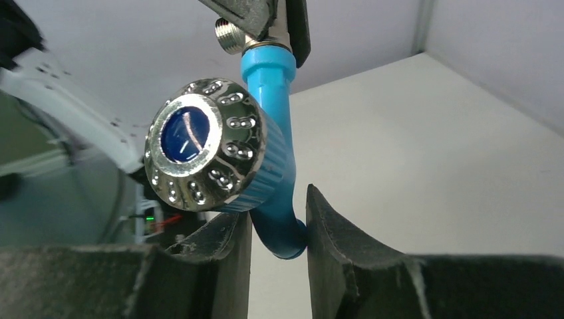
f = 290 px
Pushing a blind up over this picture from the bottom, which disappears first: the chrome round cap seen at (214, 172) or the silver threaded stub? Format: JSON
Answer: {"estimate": "the chrome round cap"}
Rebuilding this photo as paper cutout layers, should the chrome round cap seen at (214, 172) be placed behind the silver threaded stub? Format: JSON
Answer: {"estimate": "no"}
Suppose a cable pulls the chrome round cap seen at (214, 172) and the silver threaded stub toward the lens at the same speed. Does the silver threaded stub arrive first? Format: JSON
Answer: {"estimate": "no"}
